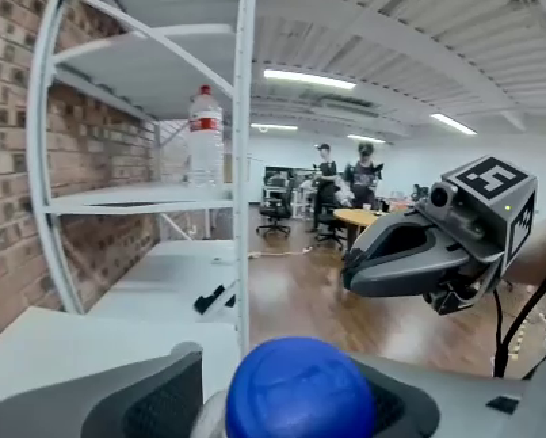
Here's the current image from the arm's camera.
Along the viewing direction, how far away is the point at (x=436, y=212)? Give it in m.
0.17 meters.
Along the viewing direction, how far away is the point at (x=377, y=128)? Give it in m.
4.82 meters.
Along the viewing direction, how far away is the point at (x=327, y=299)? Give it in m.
1.82 meters.
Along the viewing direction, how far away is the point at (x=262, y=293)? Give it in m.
1.87 meters.
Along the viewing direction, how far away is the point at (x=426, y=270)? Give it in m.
0.14 meters.
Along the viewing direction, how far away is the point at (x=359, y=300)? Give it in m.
1.81 meters.
